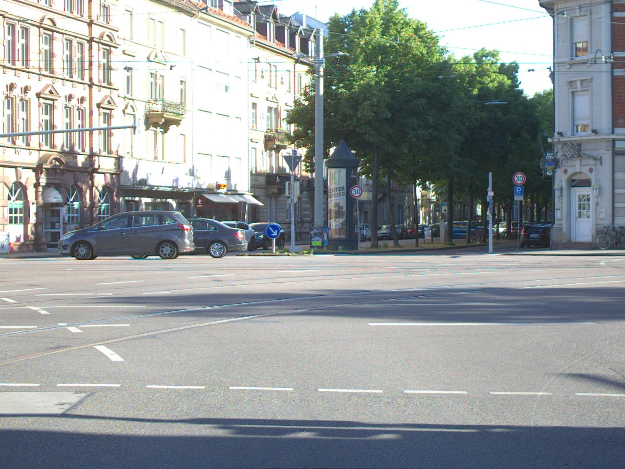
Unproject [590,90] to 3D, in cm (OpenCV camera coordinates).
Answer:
(1225, -632, 5894)

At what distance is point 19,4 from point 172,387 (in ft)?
187

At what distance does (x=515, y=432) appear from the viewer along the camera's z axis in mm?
9033

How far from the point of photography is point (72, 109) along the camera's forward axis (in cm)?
7022

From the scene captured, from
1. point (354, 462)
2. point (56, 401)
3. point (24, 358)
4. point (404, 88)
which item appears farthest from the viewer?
point (404, 88)

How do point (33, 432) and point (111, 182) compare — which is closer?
point (33, 432)

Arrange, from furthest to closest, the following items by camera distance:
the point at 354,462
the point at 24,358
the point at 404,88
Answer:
1. the point at 404,88
2. the point at 24,358
3. the point at 354,462

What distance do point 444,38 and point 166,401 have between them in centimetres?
6106

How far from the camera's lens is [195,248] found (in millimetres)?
44276

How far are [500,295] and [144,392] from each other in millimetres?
12676

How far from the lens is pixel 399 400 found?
10546 mm

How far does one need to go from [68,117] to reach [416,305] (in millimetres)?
52310

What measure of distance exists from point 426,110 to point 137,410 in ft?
205

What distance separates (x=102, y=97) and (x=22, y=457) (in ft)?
220

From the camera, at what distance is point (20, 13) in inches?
2539

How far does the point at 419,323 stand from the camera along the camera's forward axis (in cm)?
1723

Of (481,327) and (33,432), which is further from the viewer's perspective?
(481,327)

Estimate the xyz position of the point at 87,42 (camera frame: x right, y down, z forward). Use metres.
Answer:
(-12.06, -10.24, 71.87)

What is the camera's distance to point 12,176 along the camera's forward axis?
209 ft

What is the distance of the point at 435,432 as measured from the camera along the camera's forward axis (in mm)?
9046

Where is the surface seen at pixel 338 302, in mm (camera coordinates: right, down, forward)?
(405, 1035, 20627)

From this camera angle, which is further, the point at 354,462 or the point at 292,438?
the point at 292,438

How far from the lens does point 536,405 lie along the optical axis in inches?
408
